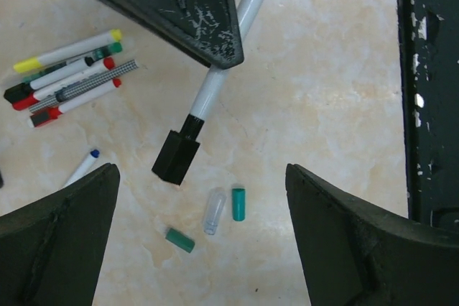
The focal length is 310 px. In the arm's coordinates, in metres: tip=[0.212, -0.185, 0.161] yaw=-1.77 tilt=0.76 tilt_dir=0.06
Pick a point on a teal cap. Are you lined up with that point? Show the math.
Teal cap: at (239, 192)
Going straight down, the gripper lands at: (239, 132)
Offset right in the picture ≈ 0.001 m
Offset up in the picture ≈ -0.057 m
Picture right, in the arm's axes = (cos(yaw), sin(yaw)) = (cos(-1.77), sin(-1.77)) = (-0.198, -0.980)
Picture up, in the arm's axes = (-sin(yaw), cos(yaw)) = (0.980, -0.198)
Move = offset right * picture right + offset up * picture up = 0.001 * (-0.198, -0.980) + (-0.057) * (0.980, -0.198) = (-0.056, 0.010) m
Goal = tip + move = (0.212, -0.185) + (-0.056, 0.010) = (0.156, -0.175) m
Distance to move = sqrt((-0.056)^2 + 0.010^2) = 0.057 m
Lined up (within 0.02 m)? 0.057 >= 0.02, so no
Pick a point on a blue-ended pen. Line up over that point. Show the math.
Blue-ended pen: at (91, 158)
Going straight down, the gripper lands at: (239, 132)
Offset right in the picture ≈ -0.150 m
Offset up in the picture ≈ -0.029 m
Picture right, in the arm's axes = (cos(yaw), sin(yaw)) = (cos(-1.77), sin(-1.77)) = (-0.198, -0.980)
Picture up, in the arm's axes = (-sin(yaw), cos(yaw)) = (0.980, -0.198)
Move = offset right * picture right + offset up * picture up = -0.150 * (-0.198, -0.980) + (-0.029) * (0.980, -0.198) = (0.001, 0.153) m
Goal = tip + move = (0.212, -0.185) + (0.001, 0.153) = (0.213, -0.032) m
Distance to move = sqrt(0.001^2 + 0.153^2) = 0.153 m
Lined up to begin with (within 0.02 m)? 0.153 >= 0.02, so no
